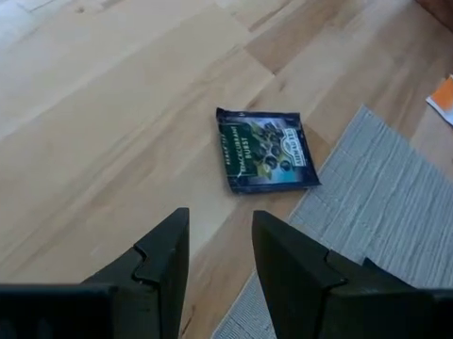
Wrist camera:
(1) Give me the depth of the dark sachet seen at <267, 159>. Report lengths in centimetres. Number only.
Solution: 22.4
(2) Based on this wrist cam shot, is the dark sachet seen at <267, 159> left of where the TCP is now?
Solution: No
